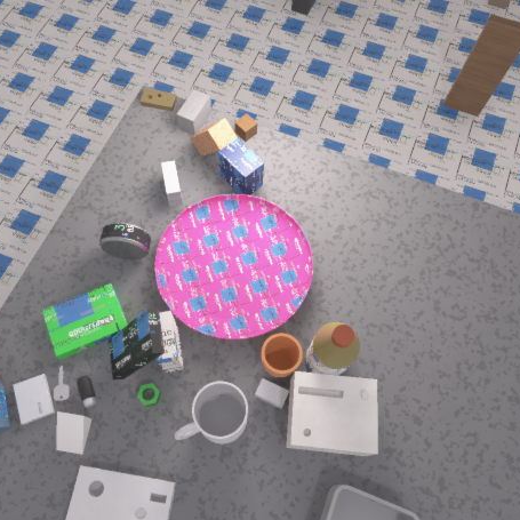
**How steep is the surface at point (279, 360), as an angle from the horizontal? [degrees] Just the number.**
1

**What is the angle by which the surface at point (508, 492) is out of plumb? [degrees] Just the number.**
90

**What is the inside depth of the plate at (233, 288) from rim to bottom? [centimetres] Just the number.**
2.8

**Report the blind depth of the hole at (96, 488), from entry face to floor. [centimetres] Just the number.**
1.9

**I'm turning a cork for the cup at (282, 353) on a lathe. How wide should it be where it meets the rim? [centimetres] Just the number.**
5.4

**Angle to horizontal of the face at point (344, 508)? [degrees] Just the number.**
0

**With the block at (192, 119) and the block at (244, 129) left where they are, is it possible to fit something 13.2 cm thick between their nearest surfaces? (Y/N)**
N

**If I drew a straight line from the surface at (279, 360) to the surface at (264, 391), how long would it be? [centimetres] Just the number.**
6.3

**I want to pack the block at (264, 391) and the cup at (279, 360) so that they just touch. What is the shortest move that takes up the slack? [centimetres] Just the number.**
1.1

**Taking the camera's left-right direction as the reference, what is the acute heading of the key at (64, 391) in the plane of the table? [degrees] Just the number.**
82

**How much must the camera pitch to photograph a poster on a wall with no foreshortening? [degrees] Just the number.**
66

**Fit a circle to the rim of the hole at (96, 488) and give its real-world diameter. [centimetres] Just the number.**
2.3

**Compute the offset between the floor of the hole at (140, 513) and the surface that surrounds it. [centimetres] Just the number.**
0.5

